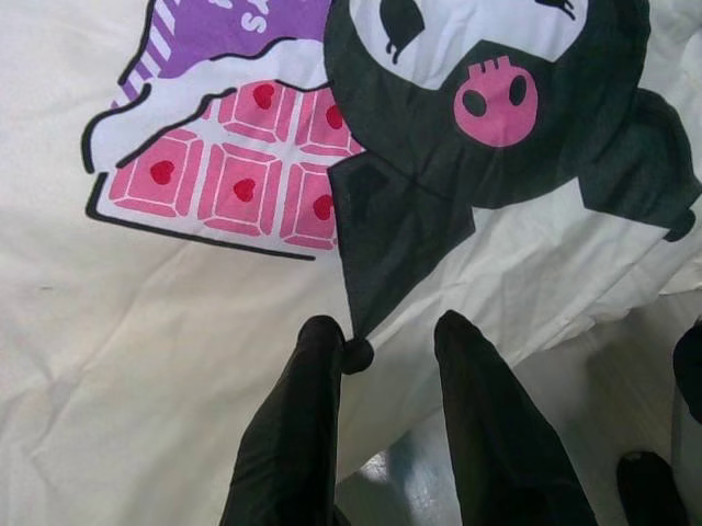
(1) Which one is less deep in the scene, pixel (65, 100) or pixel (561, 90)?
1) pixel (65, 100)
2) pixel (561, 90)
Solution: 1
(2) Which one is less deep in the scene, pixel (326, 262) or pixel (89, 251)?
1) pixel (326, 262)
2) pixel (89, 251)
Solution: 2
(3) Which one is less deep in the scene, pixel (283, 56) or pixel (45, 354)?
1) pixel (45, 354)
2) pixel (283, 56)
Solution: 1
